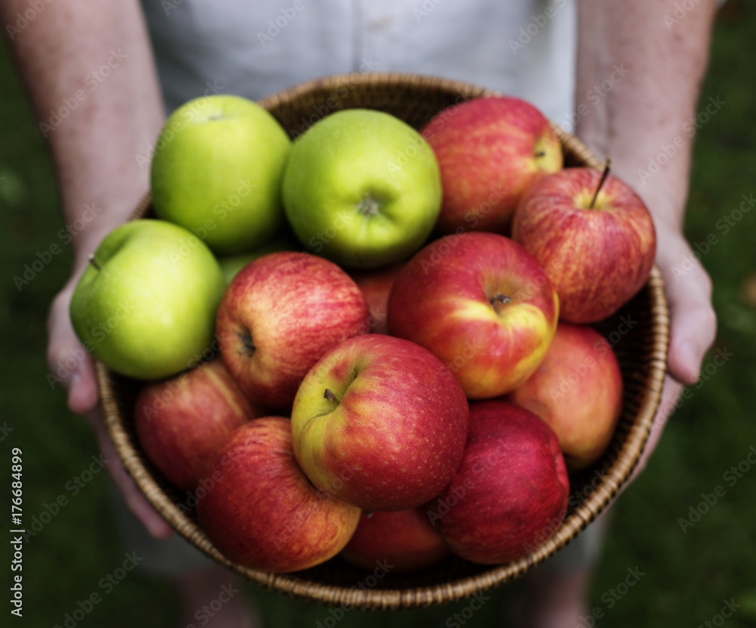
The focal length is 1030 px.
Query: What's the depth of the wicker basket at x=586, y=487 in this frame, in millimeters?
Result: Approx. 503 mm
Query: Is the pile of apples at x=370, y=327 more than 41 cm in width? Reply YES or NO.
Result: NO
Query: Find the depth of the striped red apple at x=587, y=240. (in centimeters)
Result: Approx. 48.7 cm
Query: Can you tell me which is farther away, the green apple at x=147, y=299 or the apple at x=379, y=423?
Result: The green apple
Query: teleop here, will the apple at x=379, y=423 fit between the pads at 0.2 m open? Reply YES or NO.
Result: YES
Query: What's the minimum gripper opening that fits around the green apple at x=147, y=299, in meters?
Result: Approx. 0.075 m
